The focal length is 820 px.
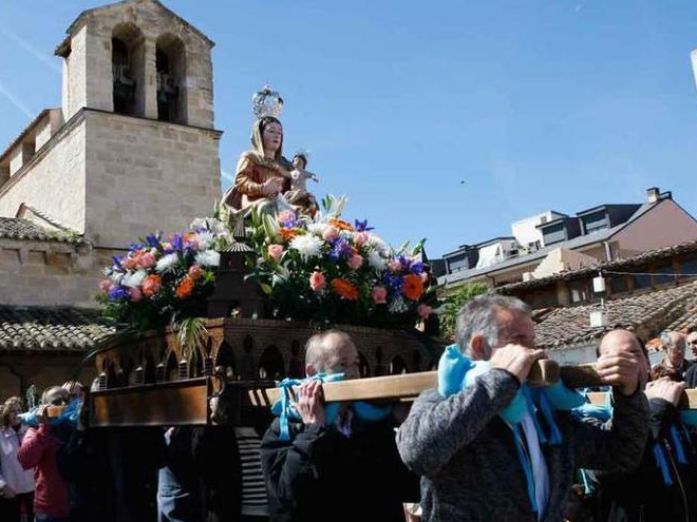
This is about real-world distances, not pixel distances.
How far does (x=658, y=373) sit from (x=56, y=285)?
18531mm

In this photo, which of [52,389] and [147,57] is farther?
[147,57]

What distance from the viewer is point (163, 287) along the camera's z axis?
4.61 m

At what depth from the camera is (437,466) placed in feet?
7.33

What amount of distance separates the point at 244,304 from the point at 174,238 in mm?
841

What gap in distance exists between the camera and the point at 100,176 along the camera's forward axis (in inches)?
861

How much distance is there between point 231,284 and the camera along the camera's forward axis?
14.0ft

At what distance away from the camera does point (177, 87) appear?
2381 cm

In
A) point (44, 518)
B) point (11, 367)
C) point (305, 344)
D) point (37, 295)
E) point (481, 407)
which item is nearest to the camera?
point (481, 407)

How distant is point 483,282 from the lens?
33.8 metres

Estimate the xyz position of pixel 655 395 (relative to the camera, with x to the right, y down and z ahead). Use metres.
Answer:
(1.15, 0.51, 3.14)

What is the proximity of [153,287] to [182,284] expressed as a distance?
0.58 ft

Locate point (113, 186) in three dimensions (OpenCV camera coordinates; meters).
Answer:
(-6.36, -2.03, 22.05)

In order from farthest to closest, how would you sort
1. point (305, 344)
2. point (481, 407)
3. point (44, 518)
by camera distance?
1. point (44, 518)
2. point (305, 344)
3. point (481, 407)

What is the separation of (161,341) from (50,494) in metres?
2.82

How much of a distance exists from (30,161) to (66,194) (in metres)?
3.39

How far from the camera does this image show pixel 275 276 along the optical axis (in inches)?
171

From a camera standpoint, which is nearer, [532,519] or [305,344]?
[532,519]

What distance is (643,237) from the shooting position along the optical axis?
3445 cm

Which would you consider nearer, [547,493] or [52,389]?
[547,493]

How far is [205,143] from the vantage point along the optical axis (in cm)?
2367

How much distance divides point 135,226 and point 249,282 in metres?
18.7

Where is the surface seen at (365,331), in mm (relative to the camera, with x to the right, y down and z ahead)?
(92, 377, 4398)
